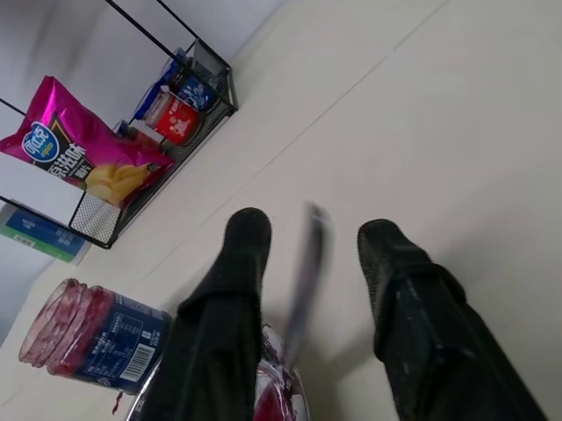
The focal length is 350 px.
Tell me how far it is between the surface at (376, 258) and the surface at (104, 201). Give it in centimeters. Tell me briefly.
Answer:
The surface at (376, 258) and the surface at (104, 201) sit about 51.6 cm from each other.
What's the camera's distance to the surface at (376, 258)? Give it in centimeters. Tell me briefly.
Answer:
The surface at (376, 258) lies at roughly 8.3 cm from the camera.
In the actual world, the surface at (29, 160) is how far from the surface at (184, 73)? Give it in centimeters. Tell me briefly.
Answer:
distance from the surface at (29, 160) to the surface at (184, 73) is roughly 23.4 cm
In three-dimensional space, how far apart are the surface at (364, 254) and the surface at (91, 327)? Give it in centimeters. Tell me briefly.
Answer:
The estimated distance from the surface at (91, 327) to the surface at (364, 254) is 19.0 cm.
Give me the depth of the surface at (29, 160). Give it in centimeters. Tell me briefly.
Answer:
From where the picture was taken, the surface at (29, 160) is about 45.1 cm away.
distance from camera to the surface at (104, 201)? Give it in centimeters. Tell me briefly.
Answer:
The distance between the lens and the surface at (104, 201) is 51.4 cm.
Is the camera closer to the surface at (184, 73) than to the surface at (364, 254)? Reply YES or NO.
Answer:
NO.
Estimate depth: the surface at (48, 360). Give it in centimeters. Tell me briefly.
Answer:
From the viewpoint of this photo, the surface at (48, 360) is 20.4 cm away.
